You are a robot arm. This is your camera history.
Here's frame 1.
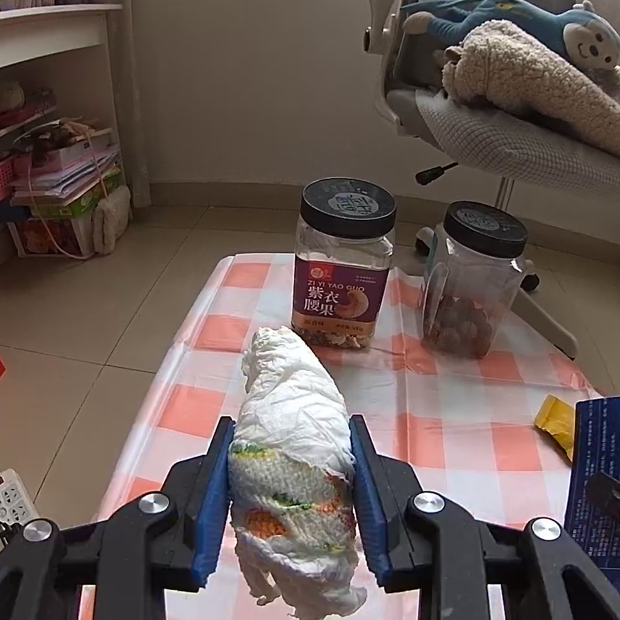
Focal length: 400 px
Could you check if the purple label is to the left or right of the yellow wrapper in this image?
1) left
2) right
1
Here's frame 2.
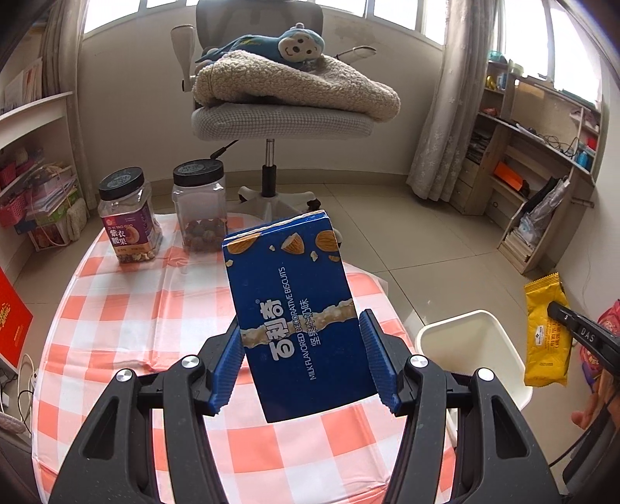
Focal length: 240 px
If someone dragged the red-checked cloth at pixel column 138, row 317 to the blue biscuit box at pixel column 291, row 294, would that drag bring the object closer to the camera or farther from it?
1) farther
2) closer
2
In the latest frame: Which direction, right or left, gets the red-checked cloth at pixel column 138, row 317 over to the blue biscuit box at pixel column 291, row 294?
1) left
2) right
2
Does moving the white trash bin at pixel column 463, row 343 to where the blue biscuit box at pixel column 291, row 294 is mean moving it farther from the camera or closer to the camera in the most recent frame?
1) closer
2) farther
1
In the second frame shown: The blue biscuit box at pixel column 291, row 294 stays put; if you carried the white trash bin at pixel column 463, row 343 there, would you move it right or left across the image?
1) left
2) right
1
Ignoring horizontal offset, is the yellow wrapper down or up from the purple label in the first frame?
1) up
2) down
2
